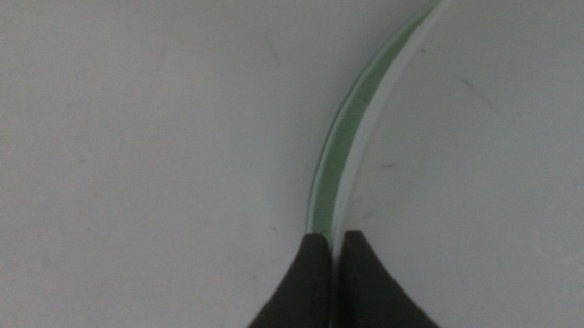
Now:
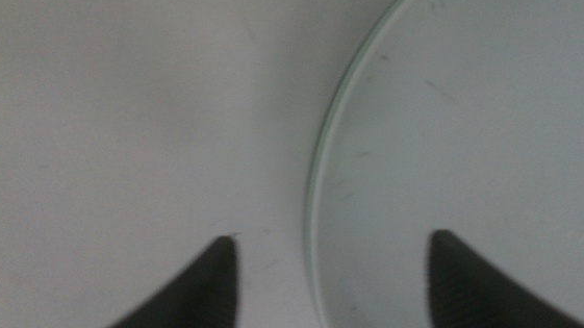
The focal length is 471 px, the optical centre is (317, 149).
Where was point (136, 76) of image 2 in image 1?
[176, 88]
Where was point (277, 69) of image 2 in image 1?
[296, 88]
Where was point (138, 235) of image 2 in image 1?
[167, 228]
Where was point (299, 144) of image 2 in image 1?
[312, 154]
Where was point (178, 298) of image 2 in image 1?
on the gripper
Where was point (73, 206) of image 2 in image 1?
[113, 199]
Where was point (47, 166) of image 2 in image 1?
[94, 162]
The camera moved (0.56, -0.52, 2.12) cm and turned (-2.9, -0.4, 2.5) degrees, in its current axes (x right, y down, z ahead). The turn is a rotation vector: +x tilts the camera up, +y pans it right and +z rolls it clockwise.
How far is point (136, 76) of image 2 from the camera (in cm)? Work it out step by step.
In image 1: (176, 88)
Lens distortion: small
Corrected for the turn = (176, 88) rotated by (2.9, 0.4, -2.5) degrees = (175, 70)
Parallax in x = 175 - 136 = 39 px
Pixels from centre = 175 - 317 = -142 px
Depth = (focal length * move right - pixels from centre * move ahead) / parallax = (471 * 0.56 - (-142) * 2.12) / 39 = (263.76 - (-301.04)) / 39 = 564.8 / 39 = 14.5 cm
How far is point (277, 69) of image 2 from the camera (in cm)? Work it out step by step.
In image 1: (296, 88)
Lens distortion: small
Corrected for the turn = (296, 88) rotated by (2.9, 0.4, -2.5) degrees = (296, 65)
Parallax in x = 296 - 277 = 19 px
Pixels from centre = 296 - 317 = -21 px
Depth = (focal length * move right - pixels from centre * move ahead) / parallax = (471 * 0.56 - (-21) * 2.12) / 19 = (263.76 - (-44.52)) / 19 = 308.28 / 19 = 16.2 cm
